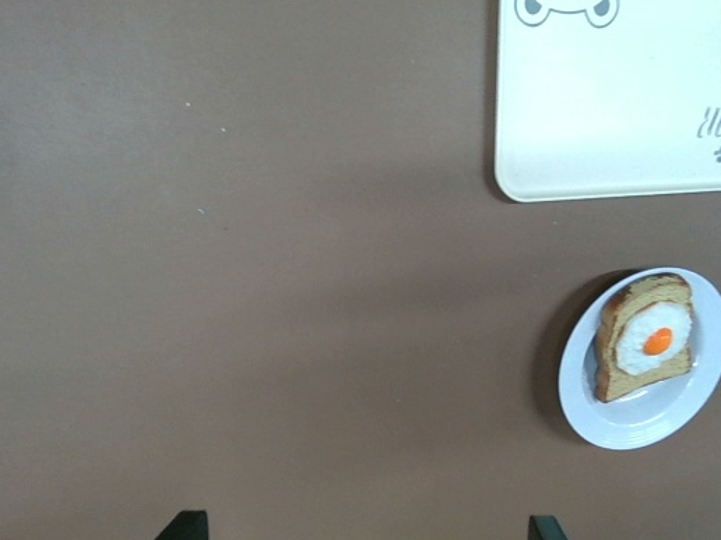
The camera's distance to the egg toast comes out to 56.0cm.
The camera's distance to the toast slice comes out to 55.5cm.
The camera's distance to the plate near (633, 422) comes out to 64.4cm.
